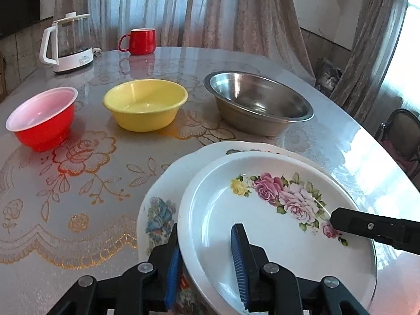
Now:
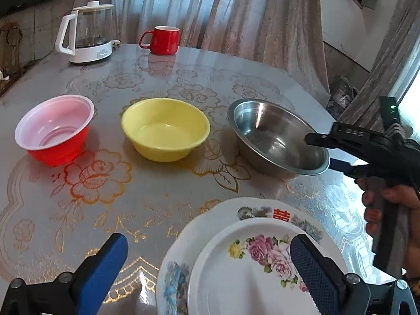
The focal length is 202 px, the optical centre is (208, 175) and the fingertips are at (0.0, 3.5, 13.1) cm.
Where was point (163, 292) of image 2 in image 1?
[145, 228]
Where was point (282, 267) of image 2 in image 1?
[298, 209]
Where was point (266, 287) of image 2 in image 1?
[283, 229]
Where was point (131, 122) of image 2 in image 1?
[113, 101]
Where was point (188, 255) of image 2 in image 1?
[175, 192]
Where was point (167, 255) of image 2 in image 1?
[149, 191]
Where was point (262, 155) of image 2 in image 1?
[243, 108]
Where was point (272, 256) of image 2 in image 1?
[284, 198]
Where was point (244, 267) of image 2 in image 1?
[252, 206]
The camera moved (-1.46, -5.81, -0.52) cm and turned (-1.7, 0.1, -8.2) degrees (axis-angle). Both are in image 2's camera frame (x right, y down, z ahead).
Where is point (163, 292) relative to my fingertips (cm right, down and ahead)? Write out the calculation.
In image 1: (145, 228)
Lens distortion: too large to triangulate
Depth: about 12.2 cm
Right of the camera: about -3.2 cm
Down from the camera: about 8.2 cm
Offset = (right, down, depth) - fingertips = (-3.2, 8.2, 12.2) - (0.0, 3.5, 13.1) = (-3.2, 4.7, -0.9) cm
If I closed now, would that point be between the fingertips? no
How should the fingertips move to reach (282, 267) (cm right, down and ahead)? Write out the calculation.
In image 1: (298, 209)
Lens distortion: too large to triangulate
Depth: about 18.0 cm
Right of the camera: about 7.5 cm
Down from the camera: about 9.4 cm
Offset = (right, down, depth) - fingertips = (7.5, 9.4, 18.0) - (0.0, 3.5, 13.1) = (7.5, 5.9, 4.9) cm
If I closed now, would that point be between the fingertips? no
